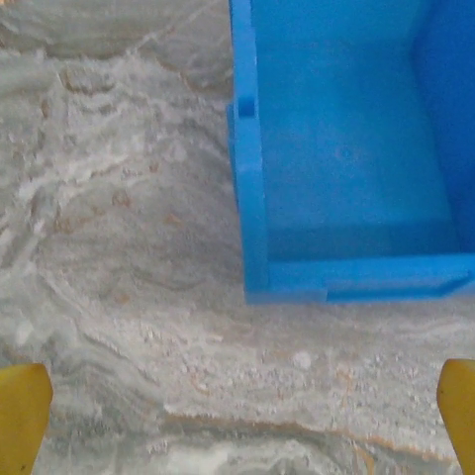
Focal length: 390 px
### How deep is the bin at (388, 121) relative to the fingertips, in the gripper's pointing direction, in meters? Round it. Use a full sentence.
Measured along the approach axis, the fingertips are short of the bin at (388, 121) by 0.23 meters.

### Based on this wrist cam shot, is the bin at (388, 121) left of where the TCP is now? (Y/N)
N.

